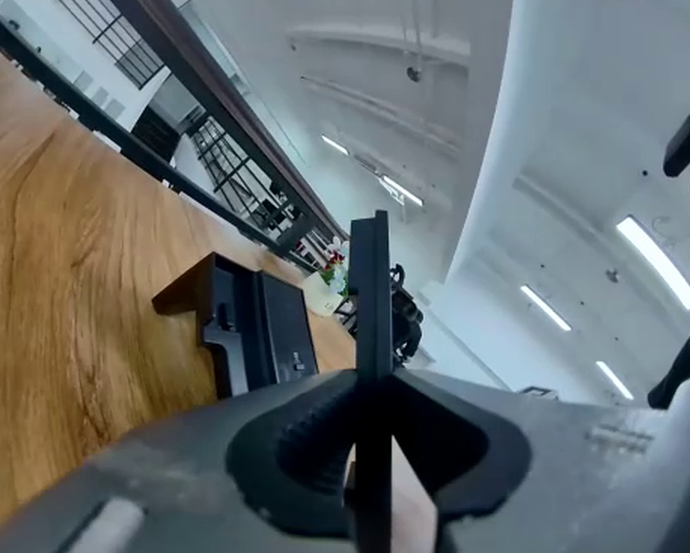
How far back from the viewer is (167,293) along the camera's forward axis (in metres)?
0.176

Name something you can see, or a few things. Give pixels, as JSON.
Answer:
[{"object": "handset", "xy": [368, 300]}]

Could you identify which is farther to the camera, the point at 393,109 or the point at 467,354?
the point at 467,354

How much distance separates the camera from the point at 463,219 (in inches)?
85.09

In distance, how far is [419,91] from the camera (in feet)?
8.003

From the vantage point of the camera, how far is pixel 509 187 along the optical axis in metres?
2.612

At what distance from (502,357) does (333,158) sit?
584.2 cm

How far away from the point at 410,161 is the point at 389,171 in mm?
731

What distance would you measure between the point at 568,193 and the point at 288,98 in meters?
5.786

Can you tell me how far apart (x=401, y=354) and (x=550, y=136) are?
297.4 cm

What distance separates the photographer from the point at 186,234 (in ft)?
1.059

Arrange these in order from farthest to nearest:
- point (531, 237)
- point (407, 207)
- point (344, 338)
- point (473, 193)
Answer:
point (407, 207) > point (531, 237) > point (473, 193) > point (344, 338)

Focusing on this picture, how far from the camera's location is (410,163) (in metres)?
3.961

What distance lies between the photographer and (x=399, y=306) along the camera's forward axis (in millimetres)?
2013

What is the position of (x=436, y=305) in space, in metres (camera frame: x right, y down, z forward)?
(1.961, 0.647, 4.708)

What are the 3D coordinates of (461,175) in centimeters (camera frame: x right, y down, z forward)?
(97.2, -83.6, 163.9)

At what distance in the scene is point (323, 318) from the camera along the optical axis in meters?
0.617

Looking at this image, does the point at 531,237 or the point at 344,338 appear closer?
the point at 344,338
